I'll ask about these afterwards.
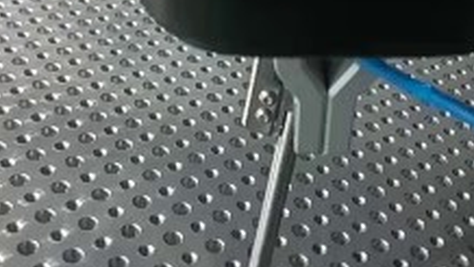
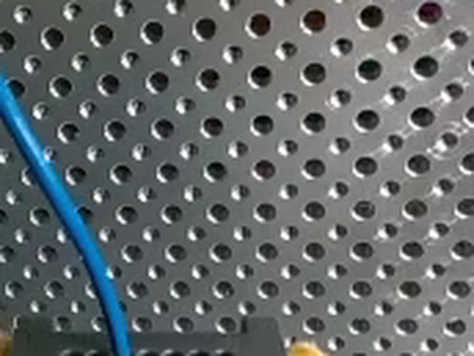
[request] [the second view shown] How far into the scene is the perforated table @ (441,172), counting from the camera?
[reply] 34.5 centimeters
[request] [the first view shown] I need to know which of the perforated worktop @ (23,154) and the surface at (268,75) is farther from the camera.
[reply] the perforated worktop @ (23,154)
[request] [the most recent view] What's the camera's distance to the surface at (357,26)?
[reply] 32.0 centimeters
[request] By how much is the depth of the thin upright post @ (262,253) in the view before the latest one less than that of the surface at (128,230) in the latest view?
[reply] 11.6 centimeters
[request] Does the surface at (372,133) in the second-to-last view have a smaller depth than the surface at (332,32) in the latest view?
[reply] nope
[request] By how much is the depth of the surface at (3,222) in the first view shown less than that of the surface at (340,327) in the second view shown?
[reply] 7.6 centimeters
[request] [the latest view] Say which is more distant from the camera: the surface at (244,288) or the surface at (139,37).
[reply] the surface at (244,288)
